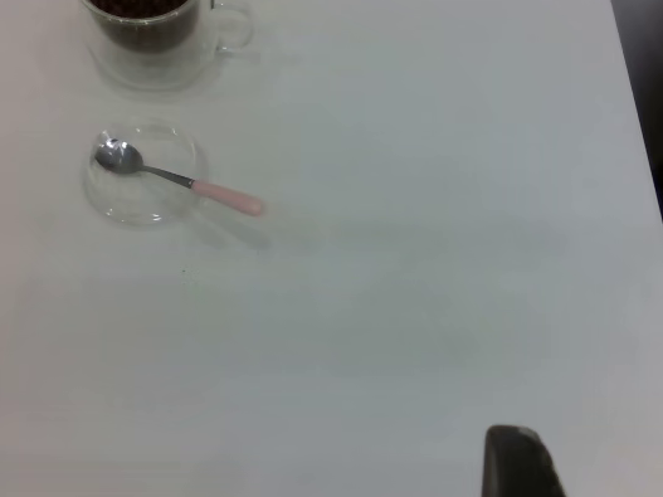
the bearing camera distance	No bearing in view.
pixel (445, 315) camera range	0.510 m.
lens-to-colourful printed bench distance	Colourful printed bench not visible.
spoon in frame	Yes.
